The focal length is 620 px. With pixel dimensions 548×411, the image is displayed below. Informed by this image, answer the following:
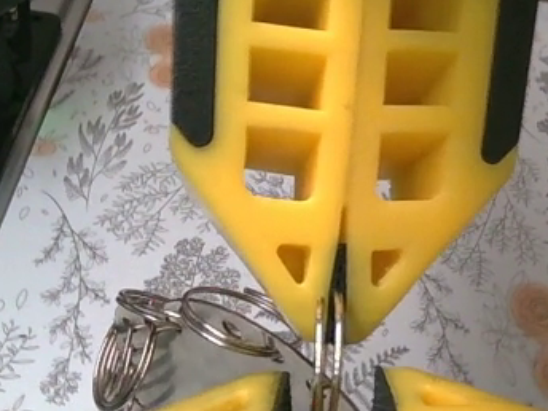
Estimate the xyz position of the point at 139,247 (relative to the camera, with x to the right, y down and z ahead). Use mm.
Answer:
(-76, 24, 367)

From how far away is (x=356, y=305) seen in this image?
93 mm

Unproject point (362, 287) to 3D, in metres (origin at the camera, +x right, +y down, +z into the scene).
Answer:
(0.013, 0.012, 0.092)

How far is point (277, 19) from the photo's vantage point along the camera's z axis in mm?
94

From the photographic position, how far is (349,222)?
0.090 metres

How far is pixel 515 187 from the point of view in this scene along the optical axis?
17.00 inches

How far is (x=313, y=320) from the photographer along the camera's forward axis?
3.64 inches

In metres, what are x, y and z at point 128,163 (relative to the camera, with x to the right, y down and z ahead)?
(-0.092, -0.027, 0.405)

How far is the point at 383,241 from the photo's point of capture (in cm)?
9.2

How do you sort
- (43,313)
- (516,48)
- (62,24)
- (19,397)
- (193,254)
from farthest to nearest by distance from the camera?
(62,24), (193,254), (43,313), (19,397), (516,48)

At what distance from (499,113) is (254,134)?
3.6cm

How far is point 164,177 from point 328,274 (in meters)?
0.320

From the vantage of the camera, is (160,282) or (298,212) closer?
(298,212)

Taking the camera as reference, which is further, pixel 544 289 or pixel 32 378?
pixel 544 289

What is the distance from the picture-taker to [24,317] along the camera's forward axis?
13.17 inches

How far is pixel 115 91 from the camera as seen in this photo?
44.2 centimetres

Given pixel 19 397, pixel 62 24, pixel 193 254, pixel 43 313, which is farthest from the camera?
pixel 62 24

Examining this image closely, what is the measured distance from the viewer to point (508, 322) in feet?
1.196

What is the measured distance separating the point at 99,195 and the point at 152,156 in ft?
0.141

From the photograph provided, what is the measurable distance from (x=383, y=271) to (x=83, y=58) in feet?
1.356

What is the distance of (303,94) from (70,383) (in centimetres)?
26.6

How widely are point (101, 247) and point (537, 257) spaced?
0.272 metres

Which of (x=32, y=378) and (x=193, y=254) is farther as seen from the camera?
(x=193, y=254)
